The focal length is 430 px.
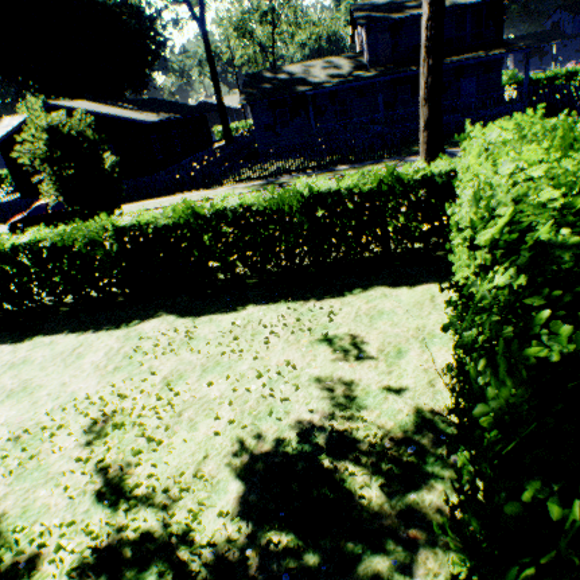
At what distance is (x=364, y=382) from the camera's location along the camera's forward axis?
22.1 ft

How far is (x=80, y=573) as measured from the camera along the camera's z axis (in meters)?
4.52

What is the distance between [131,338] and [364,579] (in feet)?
24.9

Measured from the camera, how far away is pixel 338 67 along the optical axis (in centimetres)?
3745

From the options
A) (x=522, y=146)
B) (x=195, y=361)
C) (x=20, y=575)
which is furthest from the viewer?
(x=195, y=361)

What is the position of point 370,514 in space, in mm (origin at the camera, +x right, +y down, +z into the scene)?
(892, 2486, 4536)

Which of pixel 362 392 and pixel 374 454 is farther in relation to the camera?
pixel 362 392

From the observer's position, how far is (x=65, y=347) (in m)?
10.1

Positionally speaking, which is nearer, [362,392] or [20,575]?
[20,575]

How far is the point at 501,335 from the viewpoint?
2644 mm

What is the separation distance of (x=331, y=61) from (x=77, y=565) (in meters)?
41.7

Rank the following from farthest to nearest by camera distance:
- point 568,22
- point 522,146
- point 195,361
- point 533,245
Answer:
point 568,22 → point 195,361 → point 522,146 → point 533,245

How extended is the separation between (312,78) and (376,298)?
32.4 meters

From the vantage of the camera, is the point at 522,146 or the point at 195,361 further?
the point at 195,361

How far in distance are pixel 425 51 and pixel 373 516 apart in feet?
41.2

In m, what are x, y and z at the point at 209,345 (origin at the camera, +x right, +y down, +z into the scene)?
(-1.66, 1.17, 8.91)

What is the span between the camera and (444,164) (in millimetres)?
10081

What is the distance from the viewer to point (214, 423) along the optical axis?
257 inches

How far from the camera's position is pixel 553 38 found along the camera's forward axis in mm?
80994

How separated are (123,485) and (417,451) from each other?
393 cm

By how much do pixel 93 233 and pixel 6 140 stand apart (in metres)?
26.6

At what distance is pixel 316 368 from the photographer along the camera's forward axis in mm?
7372

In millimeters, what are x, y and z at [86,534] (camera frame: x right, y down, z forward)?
(-2415, 2931, 5020)
